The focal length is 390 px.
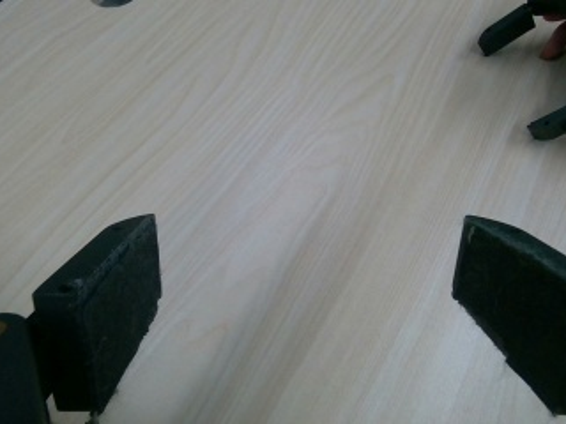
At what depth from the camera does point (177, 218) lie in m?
0.259

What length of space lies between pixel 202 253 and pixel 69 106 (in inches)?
6.83

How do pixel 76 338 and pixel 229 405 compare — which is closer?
pixel 76 338

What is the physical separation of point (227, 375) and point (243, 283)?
0.054m

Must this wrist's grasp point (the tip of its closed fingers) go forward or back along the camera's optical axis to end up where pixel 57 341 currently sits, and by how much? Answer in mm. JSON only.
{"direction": "back", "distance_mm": 51}

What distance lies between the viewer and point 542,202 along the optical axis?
0.880ft

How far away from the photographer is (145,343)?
0.221m

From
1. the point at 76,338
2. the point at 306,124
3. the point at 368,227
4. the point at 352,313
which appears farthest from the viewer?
the point at 306,124

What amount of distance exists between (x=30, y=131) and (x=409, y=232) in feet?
0.960

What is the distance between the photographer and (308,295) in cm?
23.6

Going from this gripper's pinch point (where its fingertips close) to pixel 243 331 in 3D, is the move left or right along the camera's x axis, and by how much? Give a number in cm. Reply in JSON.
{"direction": "left", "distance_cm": 3.1}

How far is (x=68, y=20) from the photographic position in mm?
354

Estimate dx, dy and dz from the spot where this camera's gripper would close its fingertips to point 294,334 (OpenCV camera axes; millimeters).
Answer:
(0, 65, 111)

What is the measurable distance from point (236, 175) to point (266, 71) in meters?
0.106

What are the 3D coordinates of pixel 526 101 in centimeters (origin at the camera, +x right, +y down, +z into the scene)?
(19.6, -8.9, 31.2)

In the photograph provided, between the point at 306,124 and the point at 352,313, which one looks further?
the point at 306,124

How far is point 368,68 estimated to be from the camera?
0.327 meters

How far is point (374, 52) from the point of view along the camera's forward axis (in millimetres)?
336

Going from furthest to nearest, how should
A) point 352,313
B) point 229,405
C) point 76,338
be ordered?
point 352,313, point 229,405, point 76,338

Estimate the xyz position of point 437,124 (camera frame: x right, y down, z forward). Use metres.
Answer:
(0.119, -0.068, 0.299)

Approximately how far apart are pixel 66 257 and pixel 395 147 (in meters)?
0.241

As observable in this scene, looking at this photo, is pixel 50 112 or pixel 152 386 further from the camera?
pixel 50 112

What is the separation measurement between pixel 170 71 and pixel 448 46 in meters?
0.243

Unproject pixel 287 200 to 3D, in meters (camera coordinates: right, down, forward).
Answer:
(0.003, -0.008, 0.266)

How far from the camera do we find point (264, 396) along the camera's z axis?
210 mm

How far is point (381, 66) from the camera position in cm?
32.8

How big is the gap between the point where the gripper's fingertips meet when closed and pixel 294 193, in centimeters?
15.6
